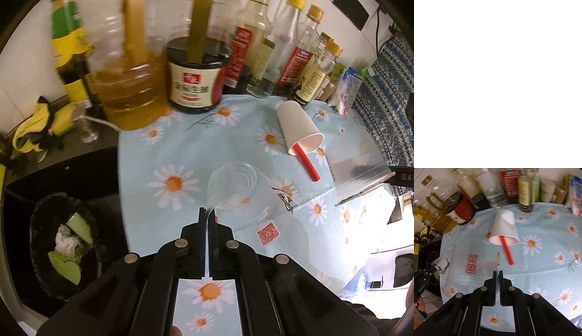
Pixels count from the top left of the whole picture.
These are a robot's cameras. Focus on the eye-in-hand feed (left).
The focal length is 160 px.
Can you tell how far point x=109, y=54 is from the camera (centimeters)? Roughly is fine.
12 centimeters or so.
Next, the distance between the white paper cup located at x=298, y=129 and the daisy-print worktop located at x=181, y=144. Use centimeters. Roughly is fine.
Looks like 19 centimeters.
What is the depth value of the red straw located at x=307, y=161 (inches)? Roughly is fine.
Around 10 inches.
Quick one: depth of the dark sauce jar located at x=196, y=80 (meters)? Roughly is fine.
It's roughly 0.20 meters from the lens.
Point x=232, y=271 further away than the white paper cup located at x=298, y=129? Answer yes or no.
No.
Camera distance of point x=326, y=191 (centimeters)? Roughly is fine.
24 centimeters.
